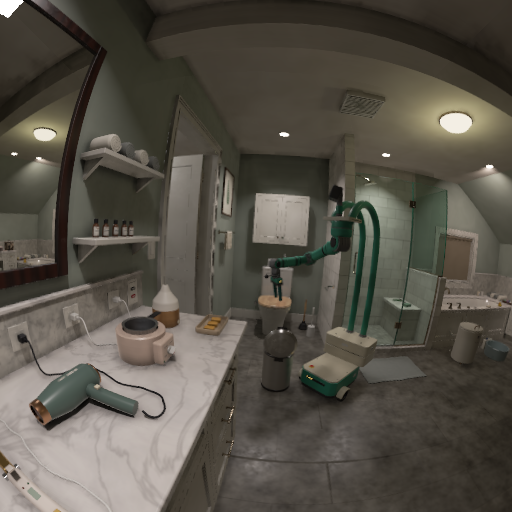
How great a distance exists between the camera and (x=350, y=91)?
1380 mm

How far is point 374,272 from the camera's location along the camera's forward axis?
1816mm

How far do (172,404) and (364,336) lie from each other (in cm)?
187.6

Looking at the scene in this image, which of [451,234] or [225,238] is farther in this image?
[451,234]

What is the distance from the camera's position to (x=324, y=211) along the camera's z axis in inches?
125.41

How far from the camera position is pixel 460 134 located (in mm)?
1455

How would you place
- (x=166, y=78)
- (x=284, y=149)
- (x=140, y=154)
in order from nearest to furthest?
(x=140, y=154) < (x=166, y=78) < (x=284, y=149)

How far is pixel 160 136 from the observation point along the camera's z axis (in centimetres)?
112.2

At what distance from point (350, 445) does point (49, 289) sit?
1.753 m

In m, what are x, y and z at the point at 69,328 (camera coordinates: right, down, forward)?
(-0.646, 0.251, 0.607)

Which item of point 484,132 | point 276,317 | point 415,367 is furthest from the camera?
point 276,317

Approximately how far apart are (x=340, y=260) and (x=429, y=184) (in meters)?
2.334

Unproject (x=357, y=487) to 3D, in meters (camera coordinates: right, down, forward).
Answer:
(0.542, 1.235, 0.728)

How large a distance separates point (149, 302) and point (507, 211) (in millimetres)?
4747

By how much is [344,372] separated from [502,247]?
4277 millimetres

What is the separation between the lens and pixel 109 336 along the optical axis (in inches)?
28.33

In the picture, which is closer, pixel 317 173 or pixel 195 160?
pixel 195 160

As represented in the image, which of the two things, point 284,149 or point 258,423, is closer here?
point 258,423

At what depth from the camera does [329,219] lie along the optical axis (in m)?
1.539

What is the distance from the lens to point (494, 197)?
7.283 feet

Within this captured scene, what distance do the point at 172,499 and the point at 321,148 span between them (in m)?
3.277

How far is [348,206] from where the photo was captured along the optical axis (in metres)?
1.672

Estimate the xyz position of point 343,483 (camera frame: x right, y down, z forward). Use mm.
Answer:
(472, 1226, 776)
